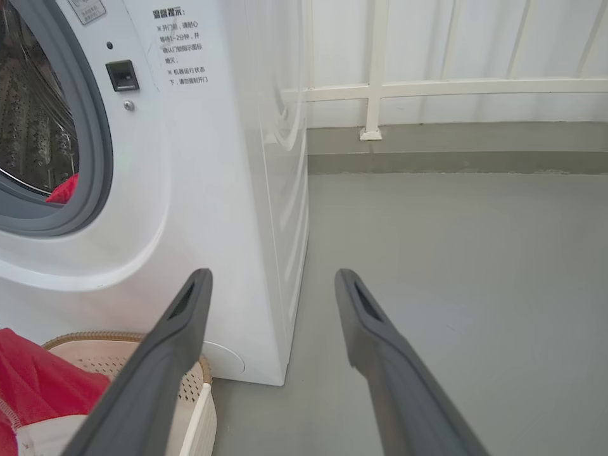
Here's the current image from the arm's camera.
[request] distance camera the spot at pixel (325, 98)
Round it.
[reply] roughly 37 inches
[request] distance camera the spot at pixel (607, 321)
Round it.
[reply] roughly 22 inches
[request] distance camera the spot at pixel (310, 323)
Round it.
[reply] roughly 22 inches
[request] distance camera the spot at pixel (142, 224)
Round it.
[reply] roughly 12 inches
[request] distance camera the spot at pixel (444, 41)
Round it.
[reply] roughly 35 inches
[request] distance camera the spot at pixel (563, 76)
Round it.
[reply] roughly 37 inches
